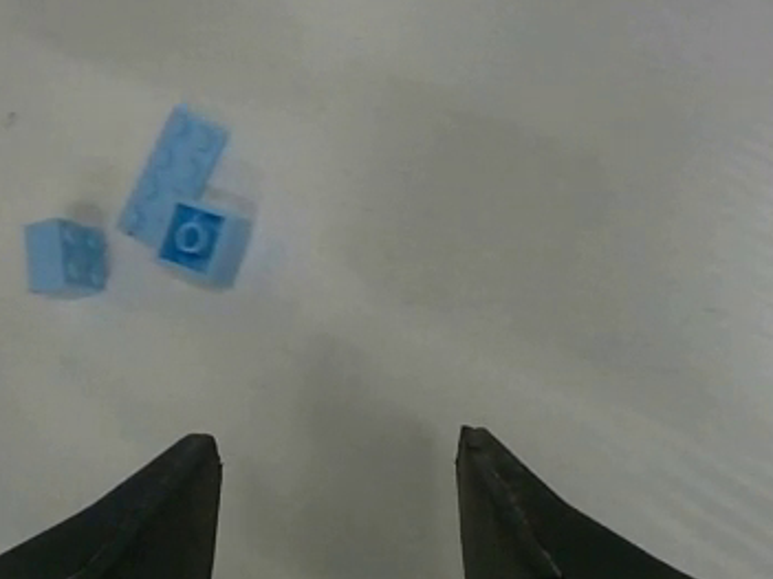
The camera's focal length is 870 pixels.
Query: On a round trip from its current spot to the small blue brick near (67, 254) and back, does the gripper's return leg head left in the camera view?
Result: No
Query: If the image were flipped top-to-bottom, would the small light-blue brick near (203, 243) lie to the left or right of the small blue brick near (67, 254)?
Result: Right
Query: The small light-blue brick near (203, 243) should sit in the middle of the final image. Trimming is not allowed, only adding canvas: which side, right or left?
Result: Left
